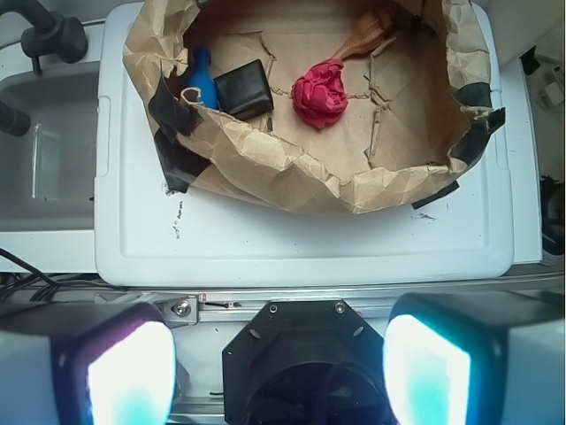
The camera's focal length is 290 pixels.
lens-to-point (367, 49) distance ... 27.3 cm
the red paper near (321, 92) camera depth ... 24.5 cm
depth to point (344, 30) ... 28.6 cm
